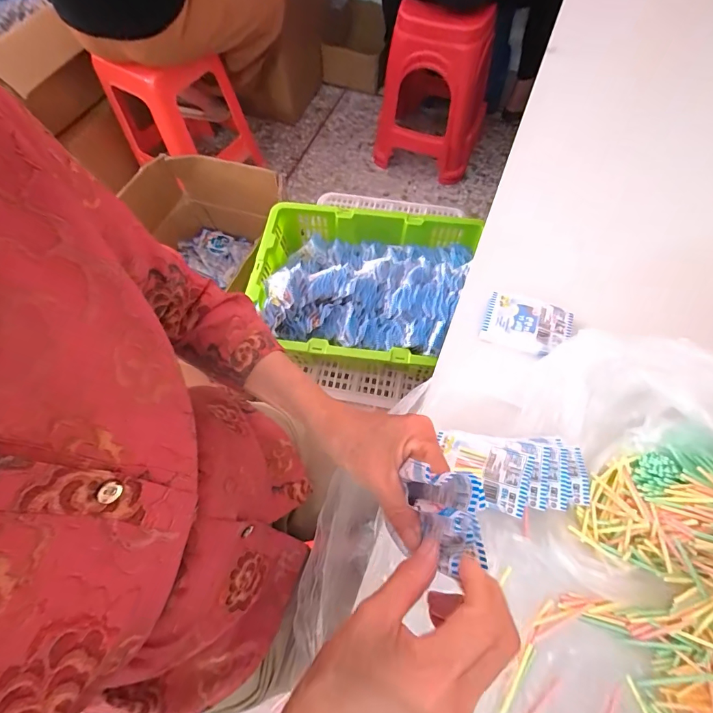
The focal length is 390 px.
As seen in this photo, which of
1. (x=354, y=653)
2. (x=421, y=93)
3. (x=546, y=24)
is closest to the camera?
(x=354, y=653)

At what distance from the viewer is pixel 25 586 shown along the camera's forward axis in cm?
20.3

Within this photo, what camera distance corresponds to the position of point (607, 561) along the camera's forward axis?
1.240 ft

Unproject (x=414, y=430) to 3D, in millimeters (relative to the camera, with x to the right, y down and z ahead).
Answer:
(43, 54, 288)

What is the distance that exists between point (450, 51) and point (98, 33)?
0.950 m

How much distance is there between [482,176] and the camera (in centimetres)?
151.4

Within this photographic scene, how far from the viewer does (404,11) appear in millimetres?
1115

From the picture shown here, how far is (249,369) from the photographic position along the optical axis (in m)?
0.354

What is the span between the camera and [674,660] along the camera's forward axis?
0.353 m

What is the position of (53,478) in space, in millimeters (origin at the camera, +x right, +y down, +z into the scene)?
(-167, 68, 215)

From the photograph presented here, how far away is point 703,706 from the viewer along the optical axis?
13.21 inches

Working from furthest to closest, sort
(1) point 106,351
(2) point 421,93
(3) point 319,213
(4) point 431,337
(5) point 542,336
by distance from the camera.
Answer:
(2) point 421,93 > (3) point 319,213 > (4) point 431,337 > (5) point 542,336 > (1) point 106,351

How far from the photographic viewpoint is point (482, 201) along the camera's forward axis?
1481mm

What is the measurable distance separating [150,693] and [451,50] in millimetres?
1517

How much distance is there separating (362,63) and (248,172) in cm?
101.7

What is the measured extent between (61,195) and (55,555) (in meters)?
0.196

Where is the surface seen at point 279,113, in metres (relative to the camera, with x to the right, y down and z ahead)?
(-0.328, -1.035, 1.654)

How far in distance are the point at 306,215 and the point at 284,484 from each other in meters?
0.610

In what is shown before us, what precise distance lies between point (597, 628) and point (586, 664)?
33 millimetres

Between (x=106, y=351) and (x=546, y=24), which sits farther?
(x=546, y=24)

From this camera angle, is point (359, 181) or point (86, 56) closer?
point (86, 56)

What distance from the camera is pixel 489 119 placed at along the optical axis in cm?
158.3
